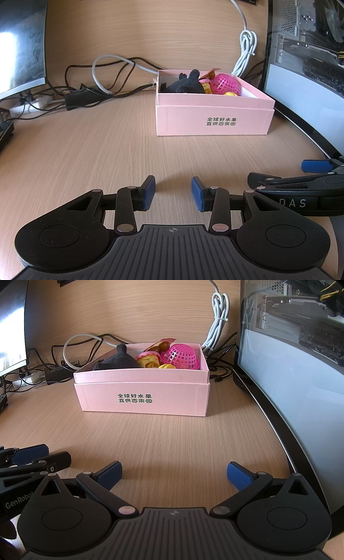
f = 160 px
farther object (the black plush toy at pixel (117,360) | the surface at (222,374))	The surface at (222,374)
direct distance the black plush toy at pixel (117,360)–the surface at (186,332)	22.3 cm
the pink cardboard box at pixel (141,396) range from camera	21.3 cm
the surface at (205,442)/the pink-rimmed yellow toy cake at pixel (148,358) closer to camera	The surface at (205,442)
the pink-rimmed yellow toy cake at pixel (148,358) distance from the pink cardboard box at pixel (141,396)	10.5 cm
camera range to the surface at (243,465)	16.0 cm
camera-to-surface at (312,431) distance	11.0 cm
